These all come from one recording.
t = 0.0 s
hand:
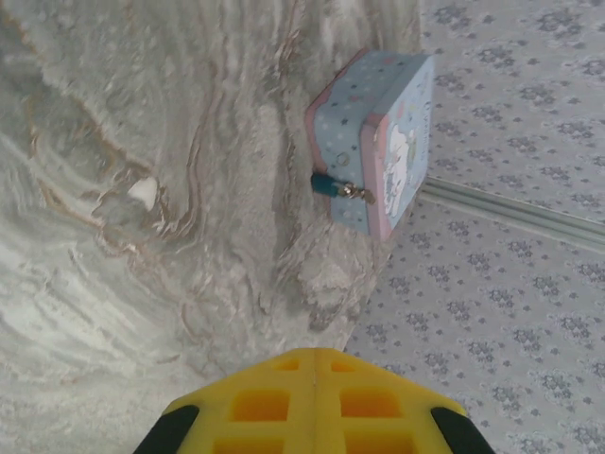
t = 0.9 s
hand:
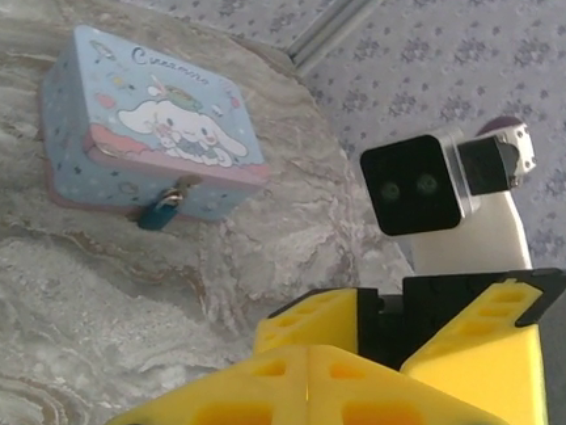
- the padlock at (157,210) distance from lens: 43.1 cm.
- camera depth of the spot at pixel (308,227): 61.7 cm.
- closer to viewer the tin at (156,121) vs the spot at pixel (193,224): The tin at (156,121).
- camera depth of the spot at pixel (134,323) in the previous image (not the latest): 25.9 cm.
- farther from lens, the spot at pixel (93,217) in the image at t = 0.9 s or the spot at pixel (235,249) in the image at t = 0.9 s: The spot at pixel (235,249) in the image at t = 0.9 s.
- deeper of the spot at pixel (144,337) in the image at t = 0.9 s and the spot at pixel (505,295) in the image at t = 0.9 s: The spot at pixel (144,337) in the image at t = 0.9 s.
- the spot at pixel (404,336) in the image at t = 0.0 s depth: 76.5 cm.
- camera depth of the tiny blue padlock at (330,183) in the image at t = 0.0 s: 38.9 cm.
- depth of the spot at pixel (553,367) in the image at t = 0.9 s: 13.6 cm.
